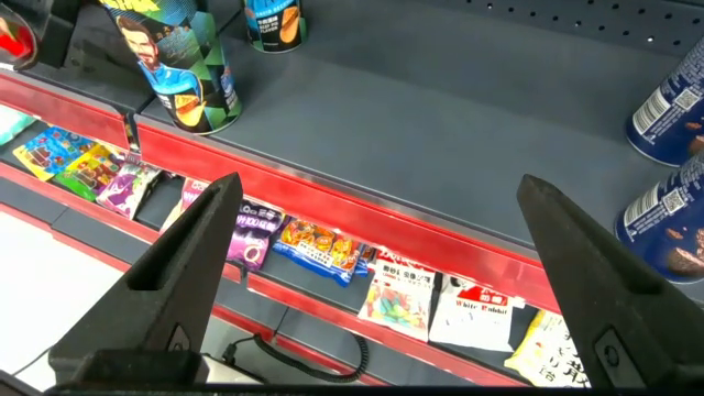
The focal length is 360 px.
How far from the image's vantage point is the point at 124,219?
30.33 inches

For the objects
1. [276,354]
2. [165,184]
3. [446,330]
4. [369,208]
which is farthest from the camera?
[276,354]

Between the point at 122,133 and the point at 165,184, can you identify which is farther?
the point at 165,184

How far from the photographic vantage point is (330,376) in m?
0.99

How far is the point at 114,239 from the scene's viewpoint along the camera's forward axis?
3.830 feet

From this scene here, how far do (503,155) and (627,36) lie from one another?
24.1 centimetres

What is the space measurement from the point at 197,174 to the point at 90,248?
1.09 meters

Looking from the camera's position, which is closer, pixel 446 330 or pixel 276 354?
pixel 446 330

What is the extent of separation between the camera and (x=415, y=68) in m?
0.38

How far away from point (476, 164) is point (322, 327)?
2.749ft

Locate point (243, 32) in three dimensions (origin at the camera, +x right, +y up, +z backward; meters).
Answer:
(-0.123, 0.194, -0.416)

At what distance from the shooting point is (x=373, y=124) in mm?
333

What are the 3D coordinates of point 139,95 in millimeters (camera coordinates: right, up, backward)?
(-210, 105, -360)

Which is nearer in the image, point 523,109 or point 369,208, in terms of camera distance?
point 369,208

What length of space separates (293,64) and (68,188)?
72.0cm

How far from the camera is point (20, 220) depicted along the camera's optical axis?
1.33 metres

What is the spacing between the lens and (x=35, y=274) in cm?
124.2

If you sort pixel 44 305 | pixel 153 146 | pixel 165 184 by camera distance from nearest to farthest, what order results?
pixel 153 146
pixel 165 184
pixel 44 305

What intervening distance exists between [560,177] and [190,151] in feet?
1.05

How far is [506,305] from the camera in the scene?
62.5 cm

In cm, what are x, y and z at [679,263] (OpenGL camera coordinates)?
(21.5, -4.1, -23.7)

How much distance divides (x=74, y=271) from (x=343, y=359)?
979mm

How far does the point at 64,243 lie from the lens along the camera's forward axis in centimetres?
122.9
